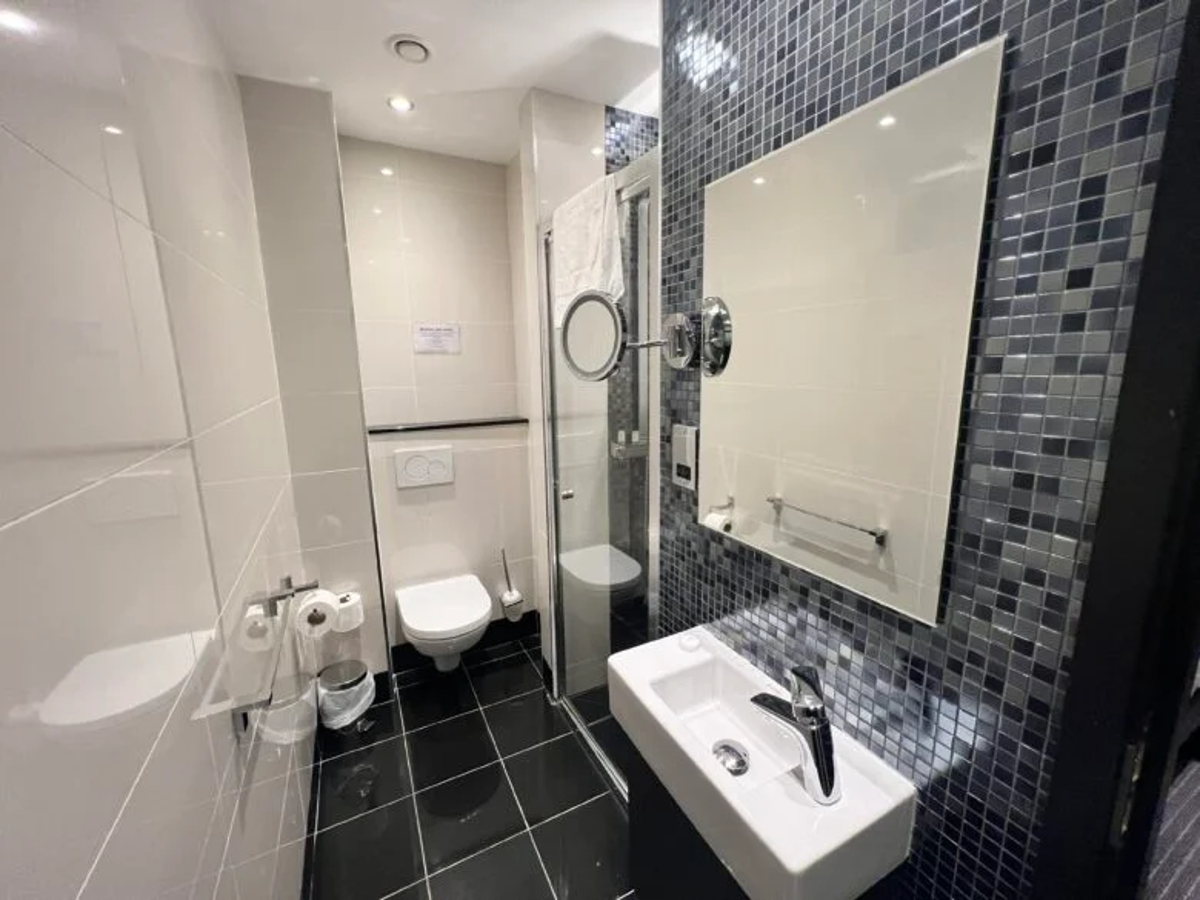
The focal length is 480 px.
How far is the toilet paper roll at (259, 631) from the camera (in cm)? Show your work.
Edge pixels: (257, 604), (257, 652)
Real size across the line of sight ≈ 10.7 cm
Apparent size = 652 - 604 = 48 px
Depth = focal length * real size / apparent size = 480 * 10.7 / 48 = 107.0 cm
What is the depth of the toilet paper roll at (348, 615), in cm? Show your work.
Edge pixels: (352, 591), (349, 632)
Real size across the line of sight ≈ 16.7 cm
Apparent size = sqrt((352 - 349)^2 + (632 - 591)^2) = 41 px
Depth = focal length * real size / apparent size = 480 * 16.7 / 41 = 195.5 cm
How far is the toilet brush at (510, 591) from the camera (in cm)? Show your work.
Edge pixels: (502, 549), (518, 621)
Real size across the line of sight ≈ 38.3 cm
Apparent size = sqrt((518 - 502)^2 + (621 - 549)^2) = 74 px
Depth = focal length * real size / apparent size = 480 * 38.3 / 74 = 248.4 cm
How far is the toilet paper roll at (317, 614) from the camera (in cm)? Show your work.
Edge pixels: (316, 589), (316, 640)
Real size across the line of sight ≈ 19.1 cm
Apparent size = 640 - 589 = 51 px
Depth = focal length * real size / apparent size = 480 * 19.1 / 51 = 179.8 cm
